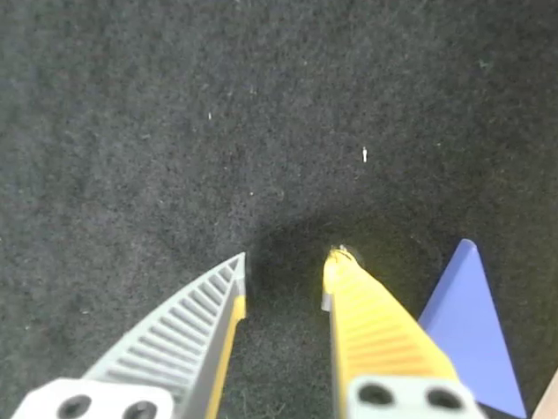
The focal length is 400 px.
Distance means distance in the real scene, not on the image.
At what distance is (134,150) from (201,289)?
48 millimetres

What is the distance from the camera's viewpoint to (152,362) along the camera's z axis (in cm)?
8.4

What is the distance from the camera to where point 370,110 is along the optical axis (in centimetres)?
12.0

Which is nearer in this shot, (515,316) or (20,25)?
(20,25)

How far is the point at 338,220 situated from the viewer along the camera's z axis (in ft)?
0.42

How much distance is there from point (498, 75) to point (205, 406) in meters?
0.12

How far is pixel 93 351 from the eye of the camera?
13.6cm

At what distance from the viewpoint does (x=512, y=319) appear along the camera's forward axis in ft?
0.44

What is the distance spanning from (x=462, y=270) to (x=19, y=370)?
0.15 m

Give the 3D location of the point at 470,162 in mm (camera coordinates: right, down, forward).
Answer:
(58, -14, 124)

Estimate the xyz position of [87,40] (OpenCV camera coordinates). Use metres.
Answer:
(-0.055, -0.049, 0.114)

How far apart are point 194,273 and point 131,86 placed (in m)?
0.06

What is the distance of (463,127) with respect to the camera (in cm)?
12.1

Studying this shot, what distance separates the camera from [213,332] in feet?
0.31

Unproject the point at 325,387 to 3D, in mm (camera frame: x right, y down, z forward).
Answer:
(16, 61, 140)

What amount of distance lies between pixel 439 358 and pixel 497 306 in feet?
0.21

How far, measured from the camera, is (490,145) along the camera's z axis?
0.403 ft

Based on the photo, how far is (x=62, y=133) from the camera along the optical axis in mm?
120

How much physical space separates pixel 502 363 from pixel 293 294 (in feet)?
0.23
